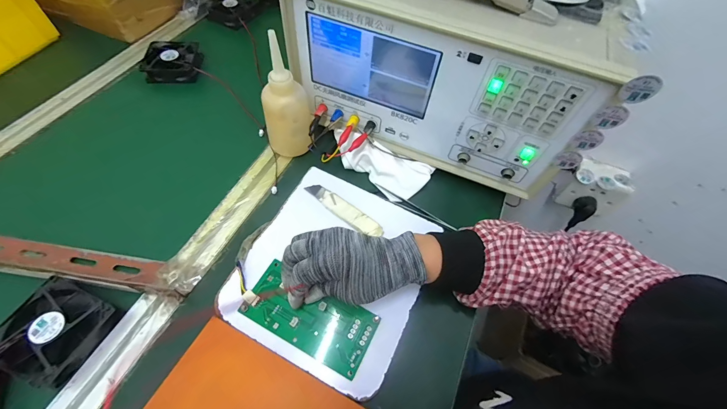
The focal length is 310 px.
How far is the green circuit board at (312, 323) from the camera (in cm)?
31.6
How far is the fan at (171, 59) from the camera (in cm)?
51.6
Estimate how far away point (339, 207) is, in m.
0.378
